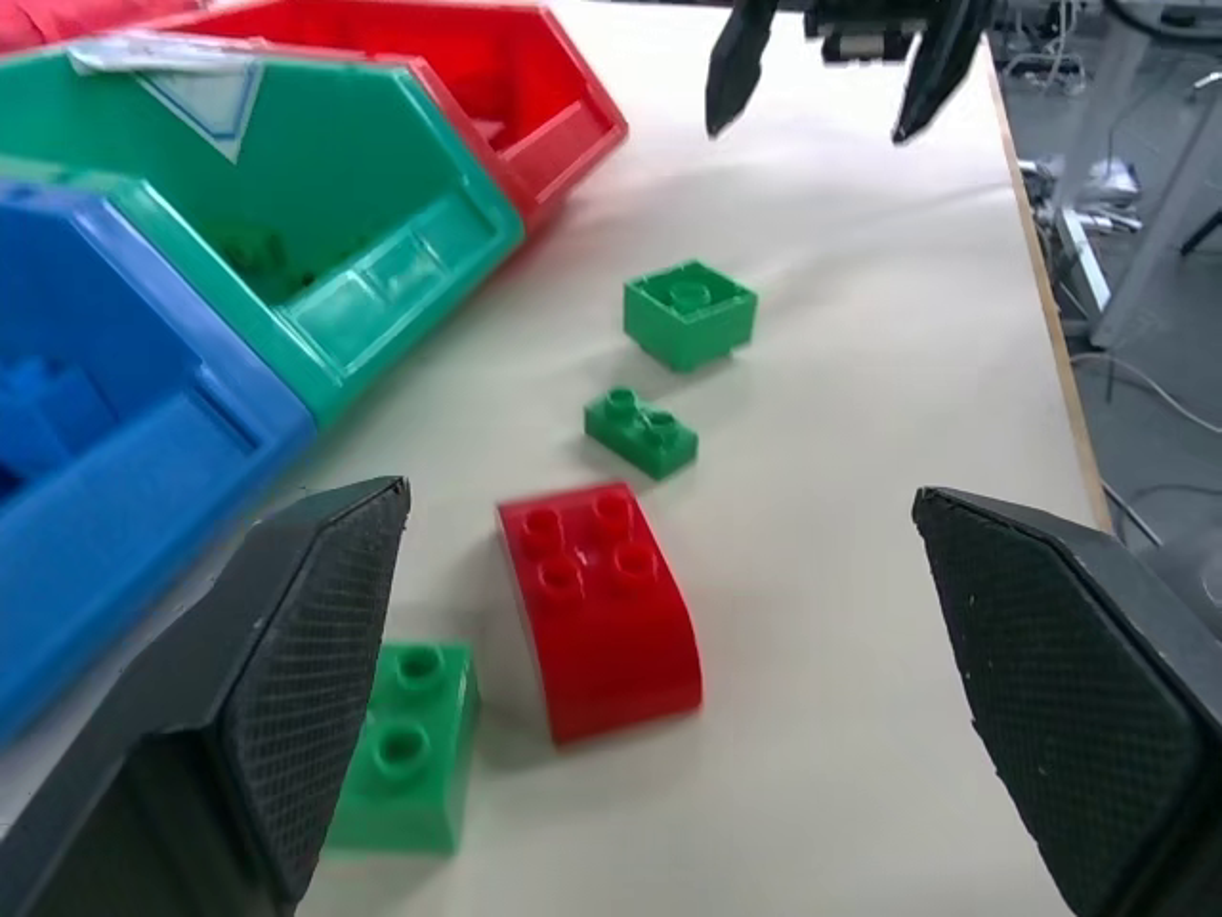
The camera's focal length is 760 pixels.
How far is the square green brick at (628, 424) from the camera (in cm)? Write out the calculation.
True size ≈ 3.3 cm
Endpoints: (594, 401), (688, 463)
Apparent size = √((688 − 594)² + (463 − 401)²) = 113 px
Distance from the camera = focal length × true size / apparent size = 760 × 3.3 / 113 = 22.2 cm
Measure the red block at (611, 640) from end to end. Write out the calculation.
True size ≈ 5.2 cm
Endpoints: (575, 491), (632, 723)
Apparent size = √((632 − 575)² + (723 − 491)²) = 239 px
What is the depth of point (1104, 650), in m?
0.066
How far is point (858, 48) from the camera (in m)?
0.311
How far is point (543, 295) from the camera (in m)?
0.281
